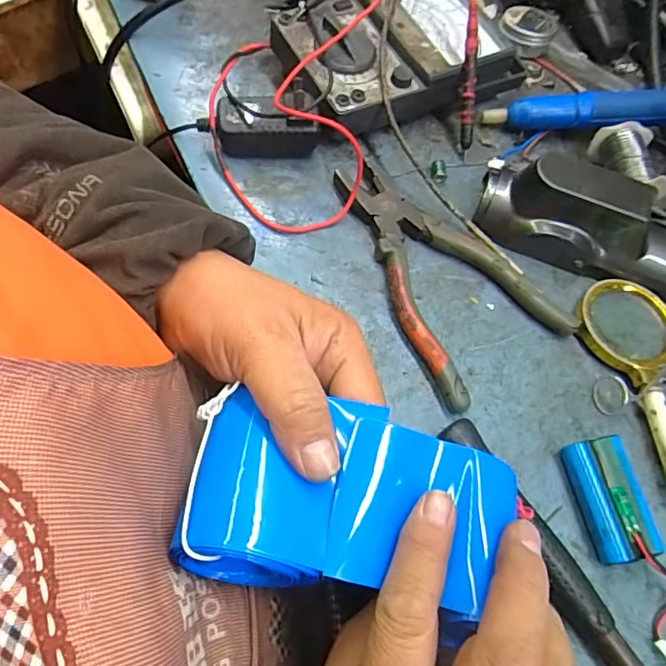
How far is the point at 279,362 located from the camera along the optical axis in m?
0.224

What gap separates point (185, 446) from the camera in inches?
9.62

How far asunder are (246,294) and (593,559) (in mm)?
246

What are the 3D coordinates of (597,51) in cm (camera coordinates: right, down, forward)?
(24.1, -25.7, 49.4)

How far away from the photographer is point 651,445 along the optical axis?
33.7 centimetres

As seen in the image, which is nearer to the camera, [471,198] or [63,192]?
[63,192]

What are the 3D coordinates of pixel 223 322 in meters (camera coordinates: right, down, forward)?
(-0.047, -0.005, 0.233)

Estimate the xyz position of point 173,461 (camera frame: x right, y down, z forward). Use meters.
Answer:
(-0.069, 0.055, 0.232)

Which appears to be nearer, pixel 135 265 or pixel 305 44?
pixel 135 265

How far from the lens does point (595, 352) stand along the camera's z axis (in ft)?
1.185

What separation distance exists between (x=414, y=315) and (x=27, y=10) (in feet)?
1.961

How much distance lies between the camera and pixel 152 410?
0.720ft

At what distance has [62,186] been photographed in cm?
25.7

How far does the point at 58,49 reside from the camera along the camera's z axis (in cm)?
66.7

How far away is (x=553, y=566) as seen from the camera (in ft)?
0.931

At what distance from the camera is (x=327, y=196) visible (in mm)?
399

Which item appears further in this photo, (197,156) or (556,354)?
(197,156)

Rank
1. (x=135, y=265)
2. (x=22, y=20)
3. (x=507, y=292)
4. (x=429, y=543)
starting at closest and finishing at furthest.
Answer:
(x=429, y=543) < (x=135, y=265) < (x=507, y=292) < (x=22, y=20)

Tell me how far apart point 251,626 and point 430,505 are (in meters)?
0.102

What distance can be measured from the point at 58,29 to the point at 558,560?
2.452 feet

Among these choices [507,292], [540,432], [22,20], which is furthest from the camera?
[22,20]

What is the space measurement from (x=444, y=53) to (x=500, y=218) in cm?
14.4

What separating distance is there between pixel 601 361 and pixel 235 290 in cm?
25.5
